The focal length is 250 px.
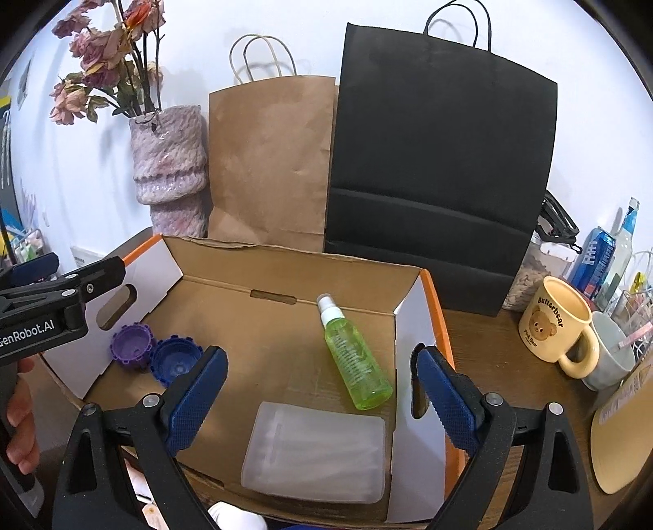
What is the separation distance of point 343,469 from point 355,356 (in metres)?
0.097

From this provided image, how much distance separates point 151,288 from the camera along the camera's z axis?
0.254 meters

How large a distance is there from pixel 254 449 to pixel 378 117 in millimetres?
294

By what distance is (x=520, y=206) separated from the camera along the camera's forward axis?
0.210 meters

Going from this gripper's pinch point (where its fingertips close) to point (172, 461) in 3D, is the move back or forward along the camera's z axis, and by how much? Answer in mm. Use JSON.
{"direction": "back", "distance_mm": 88}

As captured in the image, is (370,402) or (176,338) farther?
(176,338)

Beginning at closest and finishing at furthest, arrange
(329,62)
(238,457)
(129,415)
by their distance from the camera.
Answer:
(129,415) < (238,457) < (329,62)

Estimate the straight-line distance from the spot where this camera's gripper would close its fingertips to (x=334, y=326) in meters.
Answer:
0.100

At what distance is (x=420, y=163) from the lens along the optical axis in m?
0.225

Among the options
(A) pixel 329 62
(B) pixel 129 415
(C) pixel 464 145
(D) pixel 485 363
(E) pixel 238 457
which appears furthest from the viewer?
(A) pixel 329 62

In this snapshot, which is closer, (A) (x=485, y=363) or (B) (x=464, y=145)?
(B) (x=464, y=145)

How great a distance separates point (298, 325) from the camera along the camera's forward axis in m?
0.263

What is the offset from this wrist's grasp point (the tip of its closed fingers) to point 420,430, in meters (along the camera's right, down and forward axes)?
(0.064, 0.067, 0.007)

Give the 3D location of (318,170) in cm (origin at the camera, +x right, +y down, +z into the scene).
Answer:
(-0.5, -13.3, 29.5)

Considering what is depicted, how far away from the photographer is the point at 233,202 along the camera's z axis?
35.2 centimetres

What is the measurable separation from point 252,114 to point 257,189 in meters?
0.109

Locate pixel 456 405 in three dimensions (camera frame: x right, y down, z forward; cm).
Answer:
(4.5, 4.4, 6.8)

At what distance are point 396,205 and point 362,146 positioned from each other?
72 millimetres

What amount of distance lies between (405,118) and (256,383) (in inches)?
11.37

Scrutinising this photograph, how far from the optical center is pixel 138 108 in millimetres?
227

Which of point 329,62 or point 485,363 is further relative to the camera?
point 329,62

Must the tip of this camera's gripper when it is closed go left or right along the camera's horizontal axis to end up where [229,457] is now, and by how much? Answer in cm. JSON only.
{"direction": "left", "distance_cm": 7.1}

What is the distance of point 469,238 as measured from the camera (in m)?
0.250

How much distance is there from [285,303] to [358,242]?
110mm

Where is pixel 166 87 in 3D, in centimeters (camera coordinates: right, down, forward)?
(-29.9, -36.0, 30.4)

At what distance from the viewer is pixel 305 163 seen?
293 mm

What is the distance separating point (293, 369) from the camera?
0.709 ft
